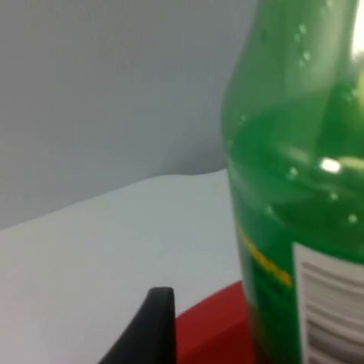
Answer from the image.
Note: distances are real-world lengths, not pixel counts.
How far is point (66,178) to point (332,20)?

About 26 centimetres.

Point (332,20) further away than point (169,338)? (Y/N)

Y.

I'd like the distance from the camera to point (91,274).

About 30 centimetres.

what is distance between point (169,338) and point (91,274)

About 22 centimetres.

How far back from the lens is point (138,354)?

About 8 centimetres.

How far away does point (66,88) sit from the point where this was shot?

About 34 centimetres.

